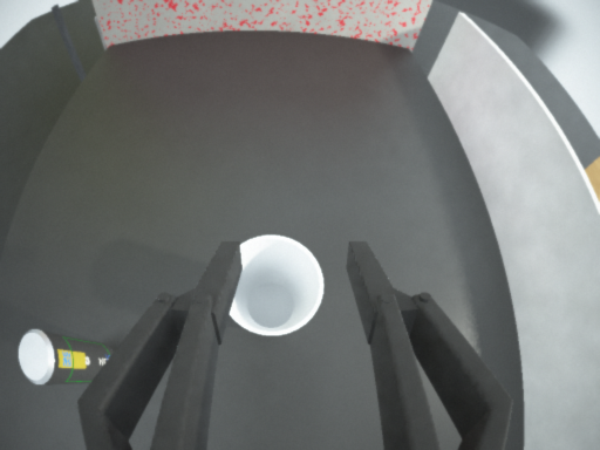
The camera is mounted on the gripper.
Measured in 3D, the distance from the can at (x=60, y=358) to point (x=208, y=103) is 47.1 centimeters.
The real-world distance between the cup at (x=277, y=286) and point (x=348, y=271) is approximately 22.0 centimeters.
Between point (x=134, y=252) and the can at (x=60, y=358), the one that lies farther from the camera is point (x=134, y=252).
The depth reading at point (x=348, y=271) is 14.2 centimeters.
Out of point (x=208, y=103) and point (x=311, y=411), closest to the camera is point (x=311, y=411).
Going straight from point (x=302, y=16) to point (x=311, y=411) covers 83.1 centimeters.
